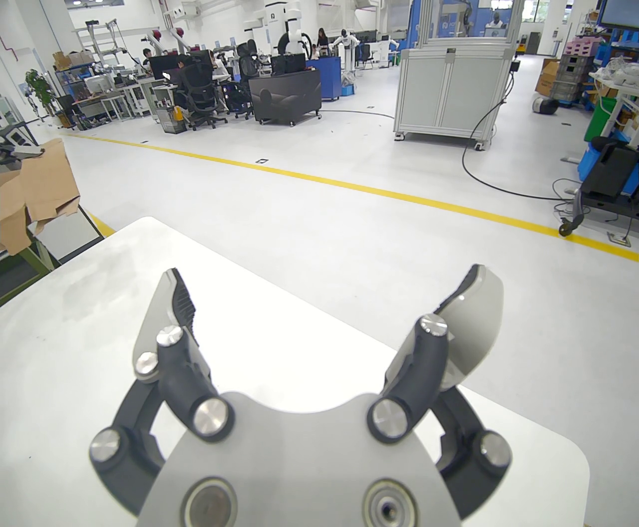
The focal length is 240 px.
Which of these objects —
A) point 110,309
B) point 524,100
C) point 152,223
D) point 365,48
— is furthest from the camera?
point 365,48

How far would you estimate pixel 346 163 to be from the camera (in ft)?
7.67

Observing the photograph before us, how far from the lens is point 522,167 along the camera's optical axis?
78.33 inches

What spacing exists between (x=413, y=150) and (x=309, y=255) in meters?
1.88

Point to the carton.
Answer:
(30, 185)

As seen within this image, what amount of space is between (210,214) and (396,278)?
1435 mm

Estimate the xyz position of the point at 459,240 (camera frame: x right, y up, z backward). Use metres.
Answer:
(0.889, 0.072, -1.387)

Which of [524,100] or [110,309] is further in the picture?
[524,100]

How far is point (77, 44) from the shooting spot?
3.49 m

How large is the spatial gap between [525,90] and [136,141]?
719.1cm

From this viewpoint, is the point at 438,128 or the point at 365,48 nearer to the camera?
the point at 438,128

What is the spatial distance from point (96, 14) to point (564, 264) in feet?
24.75

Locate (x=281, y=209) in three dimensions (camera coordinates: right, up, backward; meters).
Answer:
(-0.225, 0.330, -1.812)

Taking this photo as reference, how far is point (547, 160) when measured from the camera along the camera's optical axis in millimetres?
2059

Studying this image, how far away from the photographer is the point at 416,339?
0.07m

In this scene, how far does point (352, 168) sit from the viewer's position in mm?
2243

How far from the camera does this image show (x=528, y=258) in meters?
1.23

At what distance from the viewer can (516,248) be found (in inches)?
50.72
